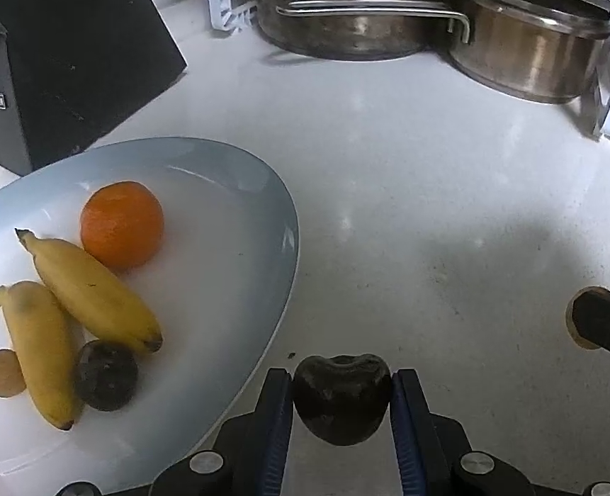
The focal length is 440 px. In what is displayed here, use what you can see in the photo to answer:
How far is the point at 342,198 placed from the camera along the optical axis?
0.846ft

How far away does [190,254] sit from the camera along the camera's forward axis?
224mm

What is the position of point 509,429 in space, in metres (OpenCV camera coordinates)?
(0.087, 0.078, 0.161)

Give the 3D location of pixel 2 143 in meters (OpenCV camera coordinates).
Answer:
(-0.235, -0.083, 0.271)

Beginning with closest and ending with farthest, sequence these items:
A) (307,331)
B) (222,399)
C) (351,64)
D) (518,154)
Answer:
(222,399) < (307,331) < (518,154) < (351,64)

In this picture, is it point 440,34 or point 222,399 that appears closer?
point 222,399

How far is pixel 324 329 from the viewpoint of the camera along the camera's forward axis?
0.199m

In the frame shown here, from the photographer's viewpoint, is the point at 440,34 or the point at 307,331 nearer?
the point at 307,331

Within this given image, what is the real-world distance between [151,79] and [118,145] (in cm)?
10.7

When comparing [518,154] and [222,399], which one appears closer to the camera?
[222,399]

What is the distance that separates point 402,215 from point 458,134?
0.103 meters

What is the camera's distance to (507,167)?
0.279 metres

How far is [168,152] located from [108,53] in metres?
0.111

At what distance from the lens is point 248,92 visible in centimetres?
34.8

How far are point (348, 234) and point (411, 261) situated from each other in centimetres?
3.7

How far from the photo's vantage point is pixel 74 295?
0.584 ft

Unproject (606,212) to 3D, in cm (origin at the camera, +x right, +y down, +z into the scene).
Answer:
(20.8, -2.8, 25.0)

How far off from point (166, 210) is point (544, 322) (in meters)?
0.217

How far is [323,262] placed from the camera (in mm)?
226

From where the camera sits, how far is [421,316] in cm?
20.2

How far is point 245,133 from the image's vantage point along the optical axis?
30.7 centimetres

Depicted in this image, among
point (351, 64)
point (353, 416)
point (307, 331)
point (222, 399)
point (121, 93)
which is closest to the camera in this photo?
point (353, 416)

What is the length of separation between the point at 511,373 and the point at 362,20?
1.027 ft
